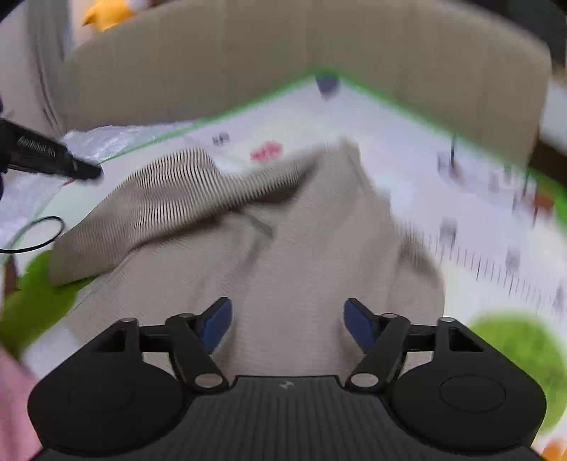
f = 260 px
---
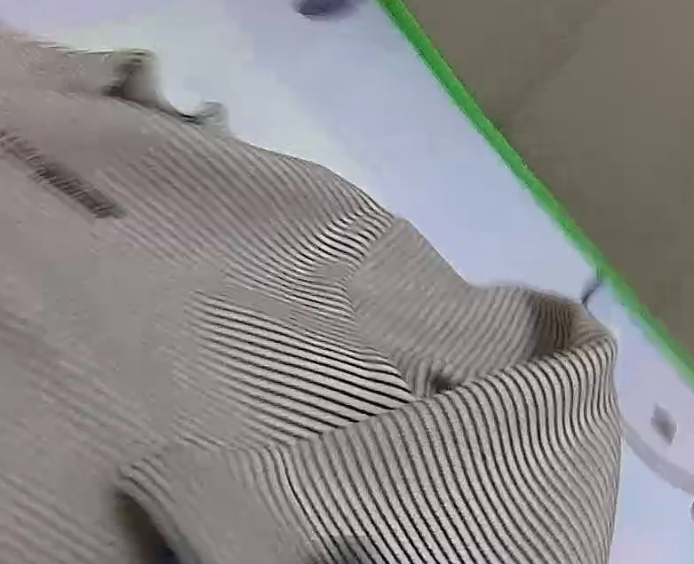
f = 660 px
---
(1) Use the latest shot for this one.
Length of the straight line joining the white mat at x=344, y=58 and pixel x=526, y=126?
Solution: 13.4cm
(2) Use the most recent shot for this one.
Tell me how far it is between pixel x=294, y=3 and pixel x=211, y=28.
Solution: 6.1cm
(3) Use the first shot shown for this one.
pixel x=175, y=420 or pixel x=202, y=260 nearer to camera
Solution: pixel x=175, y=420
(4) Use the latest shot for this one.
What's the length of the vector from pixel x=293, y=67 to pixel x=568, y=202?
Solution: 21.4cm
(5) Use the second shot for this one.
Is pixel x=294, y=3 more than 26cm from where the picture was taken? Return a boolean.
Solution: true
